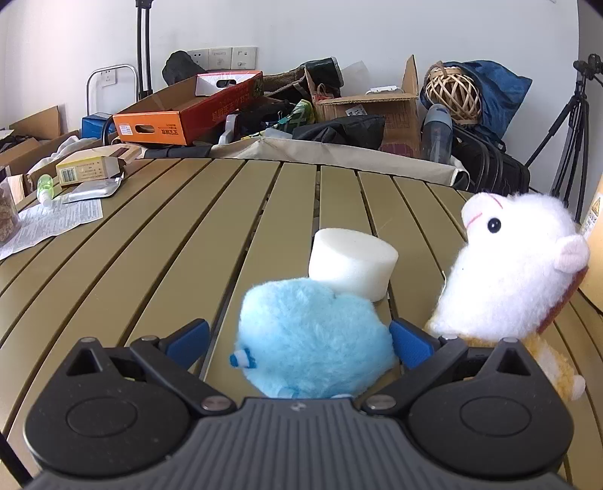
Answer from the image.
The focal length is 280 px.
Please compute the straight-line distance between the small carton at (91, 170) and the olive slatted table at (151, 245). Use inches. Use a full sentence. Taking depth into account, the small carton at (91, 170) and the olive slatted table at (151, 245) are 10.2 in apart.
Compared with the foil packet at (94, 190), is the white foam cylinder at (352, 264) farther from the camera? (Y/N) N
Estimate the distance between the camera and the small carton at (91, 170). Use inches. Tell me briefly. The depth of the small carton at (91, 170) is 13.7 in.
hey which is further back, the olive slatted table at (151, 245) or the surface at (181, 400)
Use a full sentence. Out of the olive slatted table at (151, 245) and the surface at (181, 400), the one further from the camera is the olive slatted table at (151, 245).
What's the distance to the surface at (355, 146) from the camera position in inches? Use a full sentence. Seen from the camera, the surface at (355, 146) lies at a depth of 18.4 in.
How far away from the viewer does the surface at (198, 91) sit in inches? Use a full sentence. From where the picture was taken, the surface at (198, 91) is about 28.0 in away.
